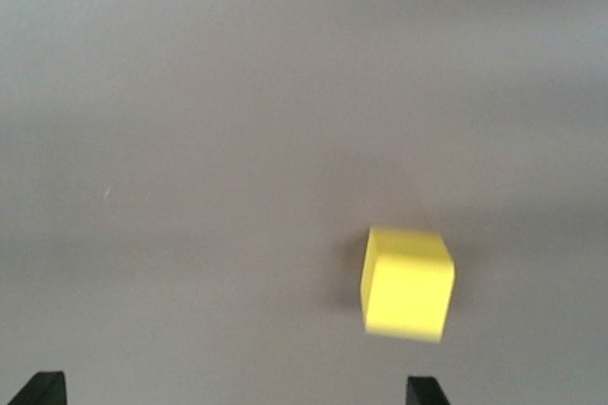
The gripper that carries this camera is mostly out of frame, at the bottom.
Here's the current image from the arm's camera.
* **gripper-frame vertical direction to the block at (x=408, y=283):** down
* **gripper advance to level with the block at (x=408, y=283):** 19.5 centimetres
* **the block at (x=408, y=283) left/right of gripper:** right
